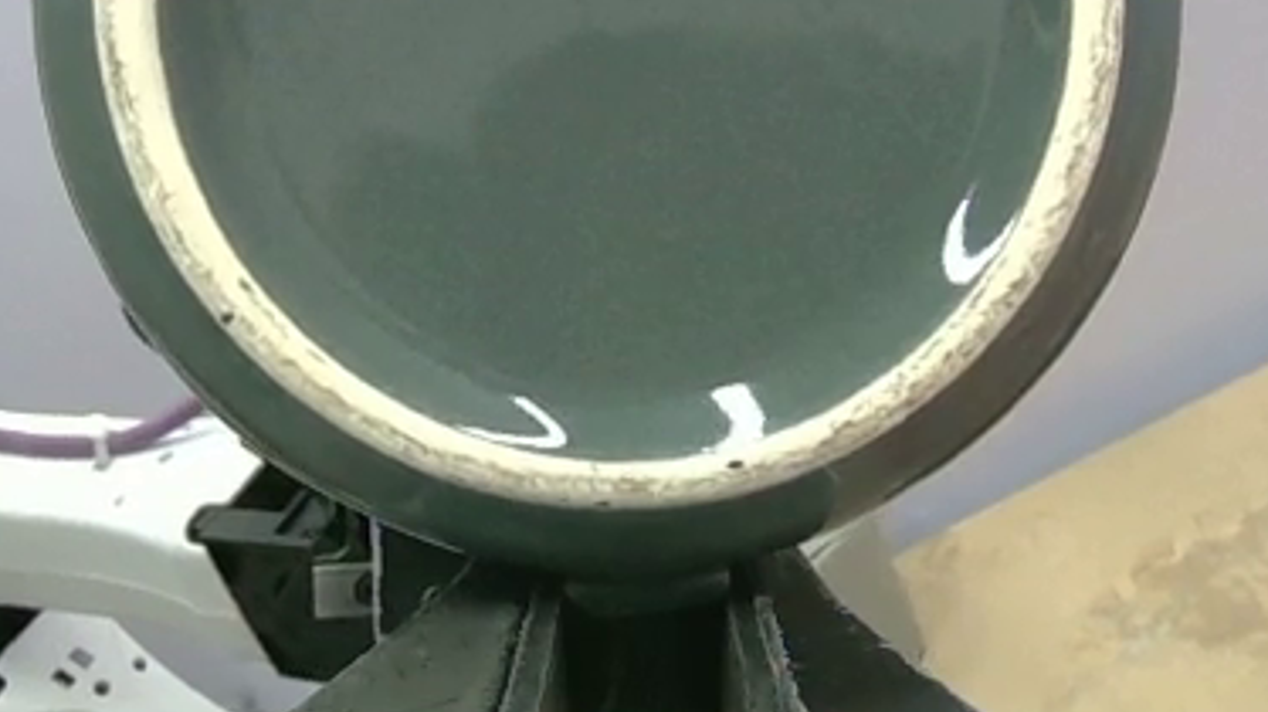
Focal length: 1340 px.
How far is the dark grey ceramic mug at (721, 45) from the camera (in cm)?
9.2
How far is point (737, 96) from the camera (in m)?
0.092
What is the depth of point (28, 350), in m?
0.710
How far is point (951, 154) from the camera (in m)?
0.093
